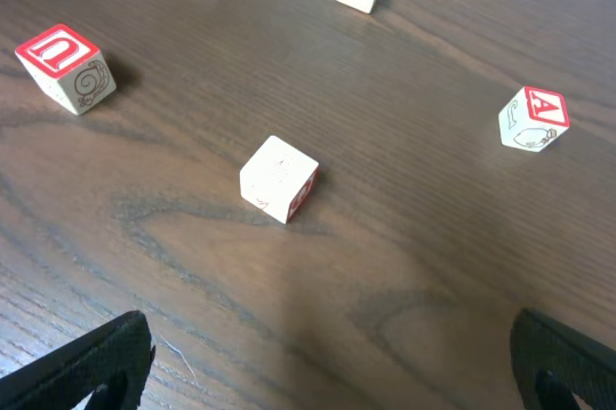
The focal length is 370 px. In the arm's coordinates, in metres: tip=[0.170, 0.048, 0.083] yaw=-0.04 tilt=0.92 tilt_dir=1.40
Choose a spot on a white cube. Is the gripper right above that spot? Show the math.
White cube: pixel (62, 61)
Spot straight below the gripper: (291, 365)
Offset right in the picture ≈ -0.132 m
Offset up in the picture ≈ 0.143 m
Picture right, in the arm's axes = (cos(yaw), sin(yaw)) = (cos(-0.04), sin(-0.04)) = (0.999, -0.040)
Picture up, in the arm's axes = (-sin(yaw), cos(yaw)) = (0.040, 0.999)
Move = offset right × picture right + offset up × picture up = -0.132 × (0.999, -0.040) + 0.143 × (0.040, 0.999) = (-0.126, 0.148) m
Goal = tip + move = (0.170, 0.048) + (-0.126, 0.148) = (0.044, 0.196) m
Distance to move = √((-0.126)² + 0.148²) = 0.194 m
Lined up (within 0.02 m)? 0.194 ≥ 0.02, so no
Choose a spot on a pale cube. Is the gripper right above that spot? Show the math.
Pale cube: pixel (535, 118)
Spot straight below the gripper: (291, 365)
Offset right in the picture ≈ 0.148 m
Offset up in the picture ≈ 0.149 m
Picture right, in the arm's axes = (cos(yaw), sin(yaw)) = (cos(-0.04), sin(-0.04)) = (0.999, -0.040)
Picture up, in the arm's axes = (-sin(yaw), cos(yaw)) = (0.040, 0.999)
Move = offset right × picture right + offset up × picture up = 0.148 × (0.999, -0.040) + 0.149 × (0.040, 0.999) = (0.154, 0.143) m
Goal = tip + move = (0.170, 0.048) + (0.154, 0.143) = (0.324, 0.191) m
Distance to move = √(0.154² + 0.143²) = 0.210 m
Lined up (within 0.02 m)? 0.210 ≥ 0.02, so no
